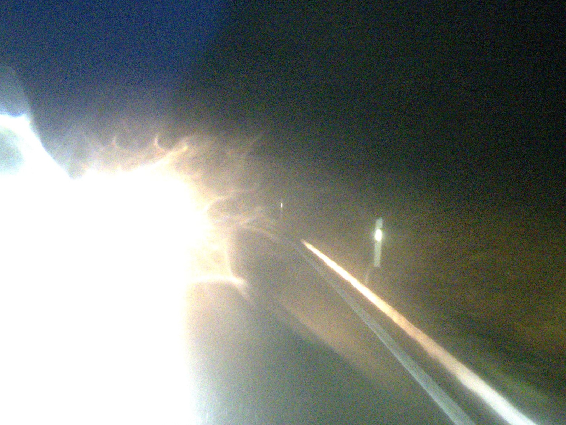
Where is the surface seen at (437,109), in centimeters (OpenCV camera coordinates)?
(476, -314, 3744)

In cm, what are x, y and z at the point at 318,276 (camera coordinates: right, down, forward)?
(65, 116, 2221)

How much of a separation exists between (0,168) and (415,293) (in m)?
6.63

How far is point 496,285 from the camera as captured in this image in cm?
1750

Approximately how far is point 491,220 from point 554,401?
1839 centimetres

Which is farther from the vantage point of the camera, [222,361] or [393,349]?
[393,349]

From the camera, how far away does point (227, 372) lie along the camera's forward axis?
1041 cm

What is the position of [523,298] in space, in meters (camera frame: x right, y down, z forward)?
(3.01, 1.06, 15.22)

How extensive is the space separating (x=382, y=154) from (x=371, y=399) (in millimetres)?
37221

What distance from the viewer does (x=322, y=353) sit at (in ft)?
38.3

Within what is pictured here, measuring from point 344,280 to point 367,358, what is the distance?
920 centimetres

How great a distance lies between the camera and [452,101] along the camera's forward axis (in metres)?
35.4

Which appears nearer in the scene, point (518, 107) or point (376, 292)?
point (376, 292)

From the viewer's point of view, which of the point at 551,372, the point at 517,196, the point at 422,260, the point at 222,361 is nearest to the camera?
the point at 551,372

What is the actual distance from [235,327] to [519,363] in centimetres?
412

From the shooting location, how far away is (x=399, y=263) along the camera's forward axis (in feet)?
83.7

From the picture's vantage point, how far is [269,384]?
9717 mm

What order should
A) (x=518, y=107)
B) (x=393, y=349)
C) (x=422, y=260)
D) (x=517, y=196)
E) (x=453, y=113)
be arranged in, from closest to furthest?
(x=393, y=349) → (x=422, y=260) → (x=517, y=196) → (x=518, y=107) → (x=453, y=113)

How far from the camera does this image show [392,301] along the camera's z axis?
53.1 feet

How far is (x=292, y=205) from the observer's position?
193ft

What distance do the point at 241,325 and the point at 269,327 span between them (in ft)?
1.20

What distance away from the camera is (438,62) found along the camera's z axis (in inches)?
1550

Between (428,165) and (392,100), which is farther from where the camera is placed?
(392,100)
